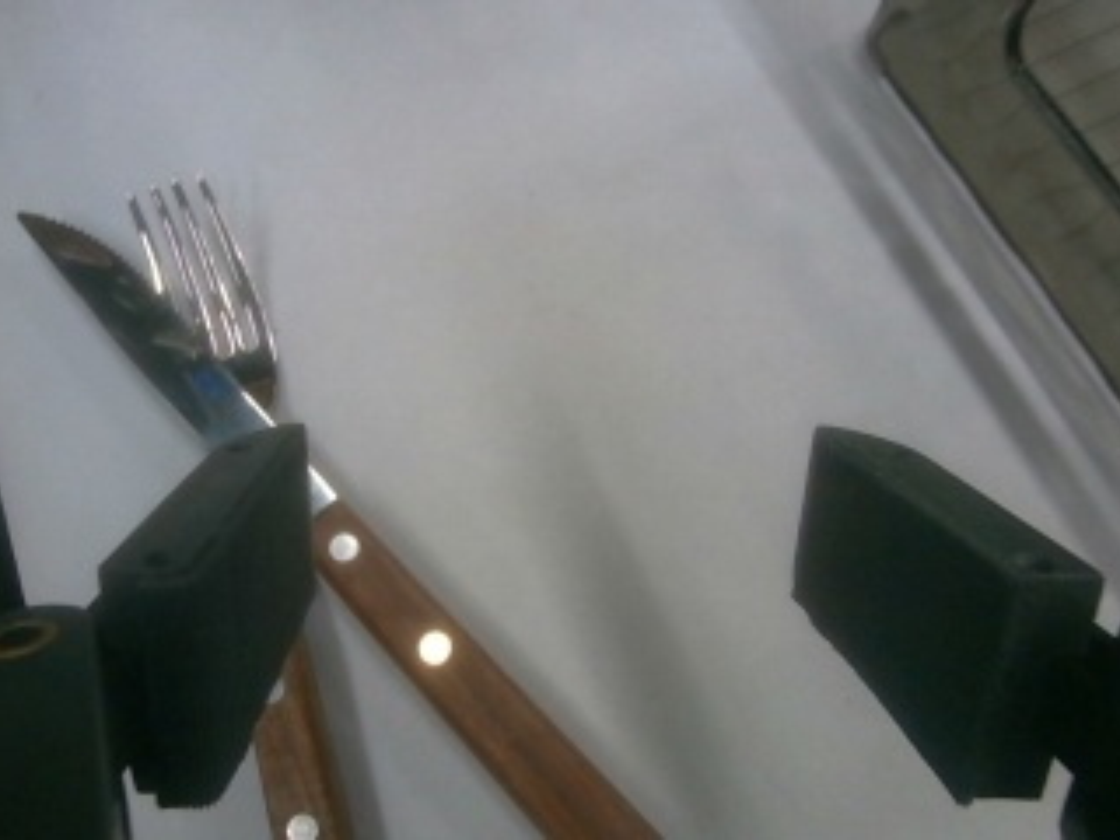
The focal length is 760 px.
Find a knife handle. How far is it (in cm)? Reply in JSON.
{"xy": [551, 778], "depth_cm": 14.3}
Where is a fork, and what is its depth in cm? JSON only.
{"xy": [204, 288], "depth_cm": 18.6}
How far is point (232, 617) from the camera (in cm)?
7.4
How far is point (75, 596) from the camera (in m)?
0.169
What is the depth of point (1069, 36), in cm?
18.3
